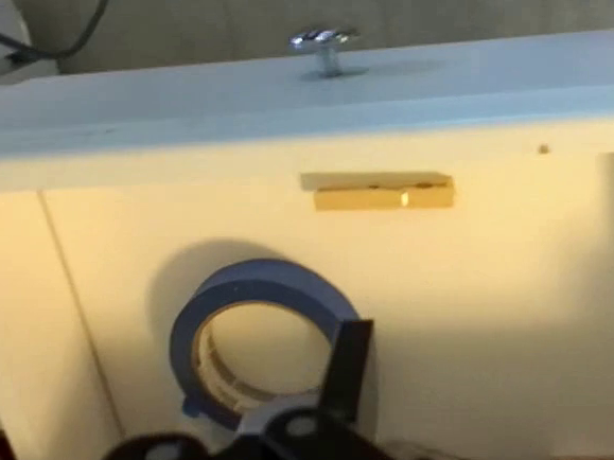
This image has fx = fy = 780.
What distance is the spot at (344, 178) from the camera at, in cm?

Roughly 41.2 centimeters

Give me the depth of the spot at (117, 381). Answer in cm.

Roughly 49.8 centimeters

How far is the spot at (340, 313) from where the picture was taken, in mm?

Roughly 423 millimeters

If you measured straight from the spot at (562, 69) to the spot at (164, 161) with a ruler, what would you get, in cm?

Roughly 16.0 centimeters

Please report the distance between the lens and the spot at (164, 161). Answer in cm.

Roughly 30.3 centimeters

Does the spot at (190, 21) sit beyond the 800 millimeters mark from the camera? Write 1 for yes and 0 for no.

1

